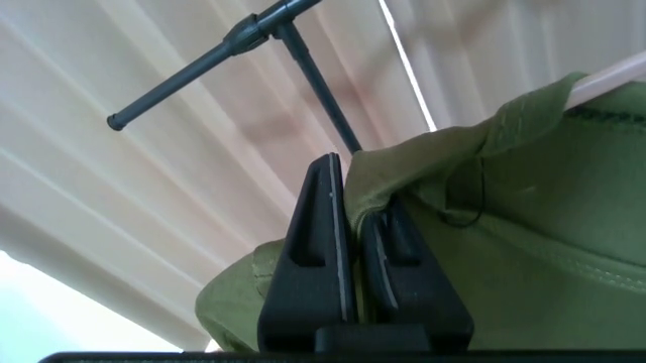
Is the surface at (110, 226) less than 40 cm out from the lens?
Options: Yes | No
No

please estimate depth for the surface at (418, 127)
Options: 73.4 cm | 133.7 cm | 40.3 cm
73.4 cm

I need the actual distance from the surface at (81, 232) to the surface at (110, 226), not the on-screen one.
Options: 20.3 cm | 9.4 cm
9.4 cm

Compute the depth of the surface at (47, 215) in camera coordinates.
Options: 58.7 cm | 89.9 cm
89.9 cm

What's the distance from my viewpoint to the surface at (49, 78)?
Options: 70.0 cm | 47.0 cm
70.0 cm

